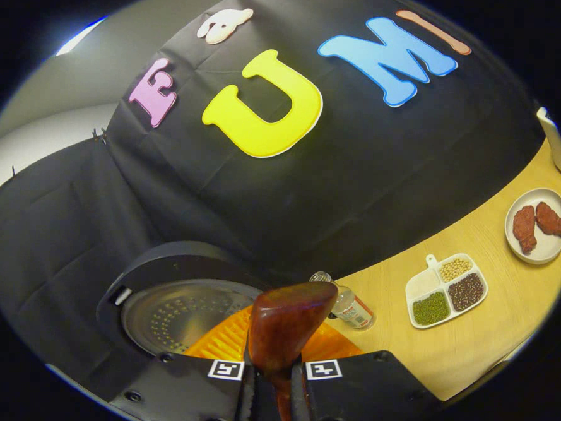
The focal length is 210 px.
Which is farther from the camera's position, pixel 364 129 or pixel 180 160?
pixel 180 160

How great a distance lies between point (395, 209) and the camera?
484mm

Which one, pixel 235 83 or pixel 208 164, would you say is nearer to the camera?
pixel 235 83

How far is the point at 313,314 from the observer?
0.192 ft

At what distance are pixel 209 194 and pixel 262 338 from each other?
0.629m

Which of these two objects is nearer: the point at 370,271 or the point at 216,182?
the point at 370,271

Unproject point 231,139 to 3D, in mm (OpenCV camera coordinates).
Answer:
(-139, -235, 545)

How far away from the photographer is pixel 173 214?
65.3 centimetres

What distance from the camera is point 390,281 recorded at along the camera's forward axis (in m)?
0.440

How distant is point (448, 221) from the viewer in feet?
1.423

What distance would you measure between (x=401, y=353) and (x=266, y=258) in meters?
0.518

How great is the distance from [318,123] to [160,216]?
0.650 m

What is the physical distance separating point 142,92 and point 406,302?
48.51 inches

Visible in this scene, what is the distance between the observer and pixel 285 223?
1.949 ft

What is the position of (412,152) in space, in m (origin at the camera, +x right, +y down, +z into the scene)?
(0.334, -0.171, 0.415)

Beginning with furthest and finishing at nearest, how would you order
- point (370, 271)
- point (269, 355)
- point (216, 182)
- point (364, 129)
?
point (216, 182) → point (370, 271) → point (364, 129) → point (269, 355)

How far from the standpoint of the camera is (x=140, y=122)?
0.634 metres

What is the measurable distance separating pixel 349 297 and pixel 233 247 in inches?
16.35

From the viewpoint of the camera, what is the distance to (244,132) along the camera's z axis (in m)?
0.525

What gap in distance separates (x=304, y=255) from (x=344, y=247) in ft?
0.424

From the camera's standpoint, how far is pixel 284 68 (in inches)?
16.73

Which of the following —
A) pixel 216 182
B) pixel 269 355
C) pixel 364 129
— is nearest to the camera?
pixel 269 355

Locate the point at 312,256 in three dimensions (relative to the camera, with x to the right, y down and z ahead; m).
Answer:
(0.099, 0.162, 0.608)
